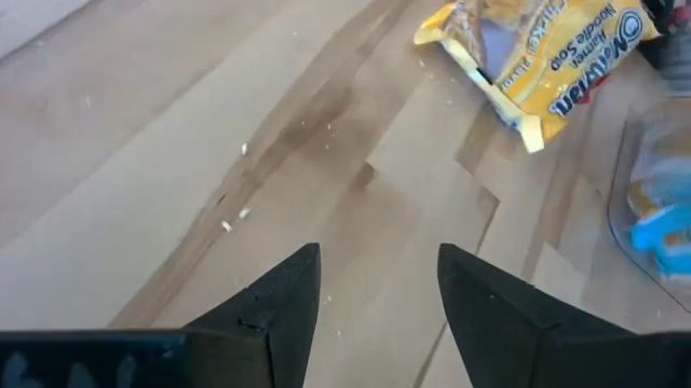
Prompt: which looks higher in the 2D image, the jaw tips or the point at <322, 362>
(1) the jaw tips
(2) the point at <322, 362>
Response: 1

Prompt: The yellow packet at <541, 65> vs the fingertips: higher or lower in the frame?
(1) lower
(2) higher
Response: 2

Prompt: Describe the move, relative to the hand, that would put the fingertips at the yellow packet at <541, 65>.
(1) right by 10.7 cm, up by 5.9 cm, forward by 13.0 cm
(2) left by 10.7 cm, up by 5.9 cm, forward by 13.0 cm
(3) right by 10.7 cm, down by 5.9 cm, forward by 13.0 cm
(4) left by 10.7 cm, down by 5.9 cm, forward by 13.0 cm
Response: 1

